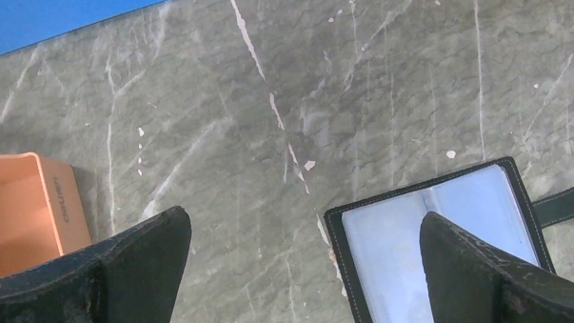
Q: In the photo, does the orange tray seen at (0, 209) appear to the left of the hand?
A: Yes
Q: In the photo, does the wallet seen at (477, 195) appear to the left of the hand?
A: No
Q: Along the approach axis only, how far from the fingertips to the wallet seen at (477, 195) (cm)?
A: 10 cm
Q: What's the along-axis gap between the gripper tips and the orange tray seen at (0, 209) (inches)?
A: 3 in
